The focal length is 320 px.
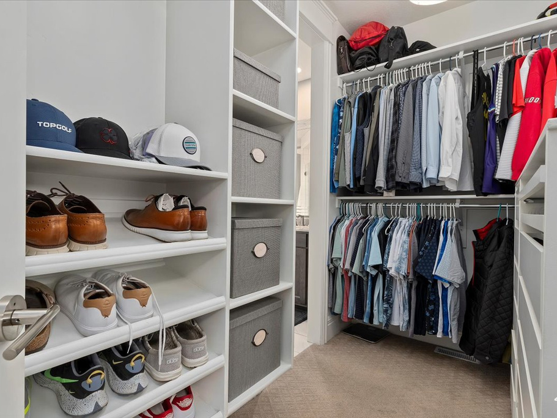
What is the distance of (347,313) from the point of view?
2373mm

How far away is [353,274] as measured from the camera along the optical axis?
7.65 ft

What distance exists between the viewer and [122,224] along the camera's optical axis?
112cm

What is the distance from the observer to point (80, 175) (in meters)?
1.06

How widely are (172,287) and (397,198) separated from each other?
178cm

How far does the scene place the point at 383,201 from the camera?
2496 millimetres

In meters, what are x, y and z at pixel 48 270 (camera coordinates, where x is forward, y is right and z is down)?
(0.69, -0.51, 0.14)

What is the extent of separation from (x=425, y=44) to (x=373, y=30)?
0.40 m

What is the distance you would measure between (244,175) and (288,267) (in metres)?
0.51

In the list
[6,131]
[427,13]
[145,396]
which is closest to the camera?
[6,131]

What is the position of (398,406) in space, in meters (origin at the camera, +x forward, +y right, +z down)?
(1.68, 0.62, 1.03)

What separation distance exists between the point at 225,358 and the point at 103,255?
618 millimetres

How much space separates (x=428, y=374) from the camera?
2012 mm

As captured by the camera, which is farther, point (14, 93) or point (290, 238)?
point (290, 238)

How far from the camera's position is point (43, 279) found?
3.32 feet

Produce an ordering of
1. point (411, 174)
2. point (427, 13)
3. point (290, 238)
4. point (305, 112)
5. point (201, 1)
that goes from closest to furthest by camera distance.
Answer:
1. point (201, 1)
2. point (290, 238)
3. point (411, 174)
4. point (427, 13)
5. point (305, 112)

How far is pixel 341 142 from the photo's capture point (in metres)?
2.36

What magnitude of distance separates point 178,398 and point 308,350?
1402 mm

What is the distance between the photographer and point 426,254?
201cm

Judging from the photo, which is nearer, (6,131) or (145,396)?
(6,131)

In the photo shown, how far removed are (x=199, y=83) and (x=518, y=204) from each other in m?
1.43

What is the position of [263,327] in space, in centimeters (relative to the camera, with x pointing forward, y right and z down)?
(140, -7, 52)

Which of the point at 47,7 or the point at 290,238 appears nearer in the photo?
the point at 47,7
